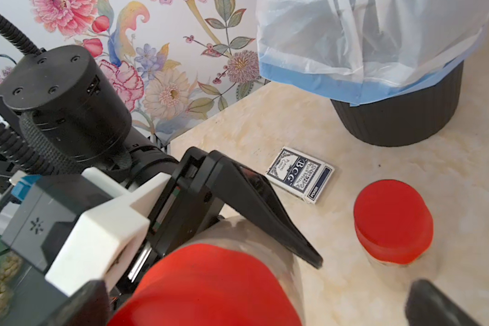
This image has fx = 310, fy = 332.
Query: How wide does the hand have to open to take the red lid @ [391, 212]?
(1) 0.12 meters (2) 0.07 meters
Result: 2
